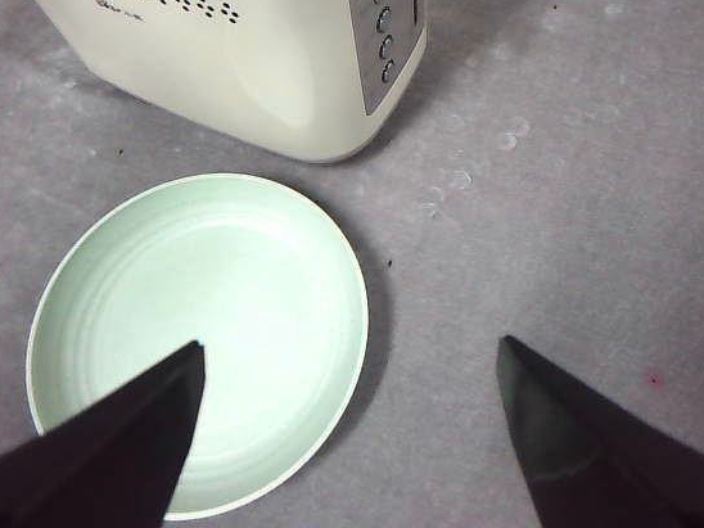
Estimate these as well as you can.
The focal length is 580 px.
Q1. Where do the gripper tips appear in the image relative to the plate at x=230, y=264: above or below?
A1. below

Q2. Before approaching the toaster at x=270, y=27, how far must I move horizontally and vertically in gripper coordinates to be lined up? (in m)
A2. left: 0.04 meters, then up: 0.06 meters

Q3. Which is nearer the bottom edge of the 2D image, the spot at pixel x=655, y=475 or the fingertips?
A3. the spot at pixel x=655, y=475

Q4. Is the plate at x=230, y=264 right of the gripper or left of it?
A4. left

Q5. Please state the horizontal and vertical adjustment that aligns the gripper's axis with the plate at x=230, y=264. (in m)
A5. left: 0.08 meters, then down: 0.09 meters

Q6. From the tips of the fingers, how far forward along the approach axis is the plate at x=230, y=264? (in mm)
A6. around 233 millimeters

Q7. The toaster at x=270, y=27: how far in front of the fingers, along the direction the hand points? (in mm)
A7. around 183 millimeters

